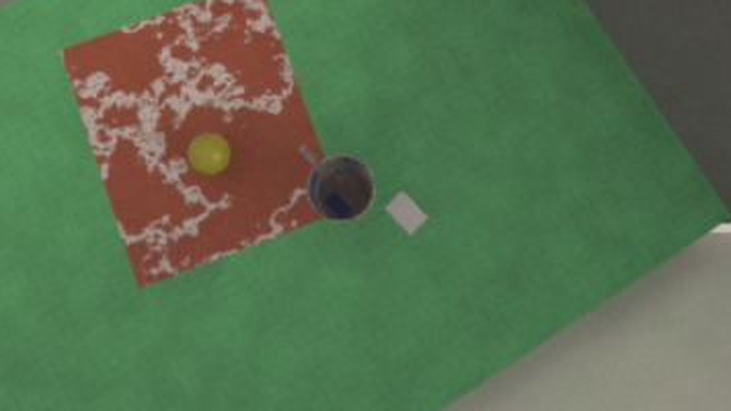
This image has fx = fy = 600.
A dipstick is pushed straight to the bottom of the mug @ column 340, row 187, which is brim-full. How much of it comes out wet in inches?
4.3
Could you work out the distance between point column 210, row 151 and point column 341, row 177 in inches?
7.3
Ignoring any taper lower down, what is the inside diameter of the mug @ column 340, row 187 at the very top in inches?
3.2
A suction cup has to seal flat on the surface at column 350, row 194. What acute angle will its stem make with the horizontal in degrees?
90
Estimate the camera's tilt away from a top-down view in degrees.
4
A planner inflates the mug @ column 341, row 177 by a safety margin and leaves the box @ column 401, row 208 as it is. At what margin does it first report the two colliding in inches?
0.7
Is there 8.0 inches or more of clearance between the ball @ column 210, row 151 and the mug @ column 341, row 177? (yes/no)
No
